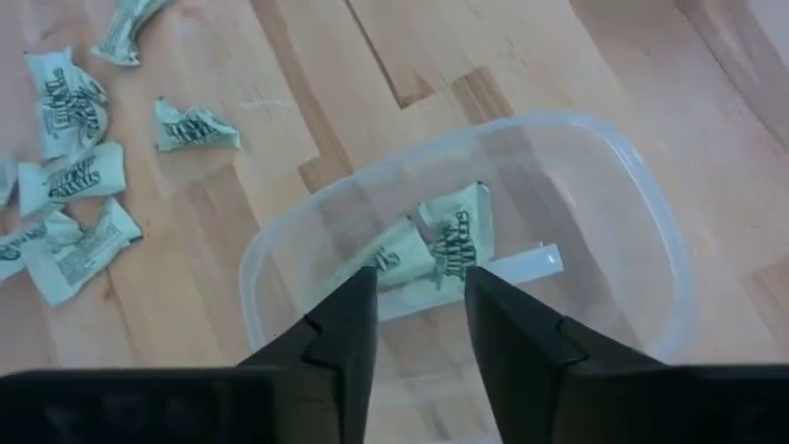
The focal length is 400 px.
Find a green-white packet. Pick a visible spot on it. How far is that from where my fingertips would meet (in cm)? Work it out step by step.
Where the fingertips would meet: pixel (430, 288), depth ≈ 10.9 cm
Green-white packet: pixel (62, 269), depth ≈ 20.8 cm
Forward = object depth - fingertip depth = 20.8 - 10.9 = 9.9 cm
Right of the fingertips ≈ -18.3 cm
Down from the fingertips ≈ 0.8 cm
Straight-line distance = √(forward² + right² + down²) = √(9.9² + (-18.3)² + 0.8²) = 20.8 cm
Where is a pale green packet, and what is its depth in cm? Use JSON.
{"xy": [188, 128], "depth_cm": 19.7}
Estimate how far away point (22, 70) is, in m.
0.23
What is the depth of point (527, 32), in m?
0.18
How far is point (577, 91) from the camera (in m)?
0.17
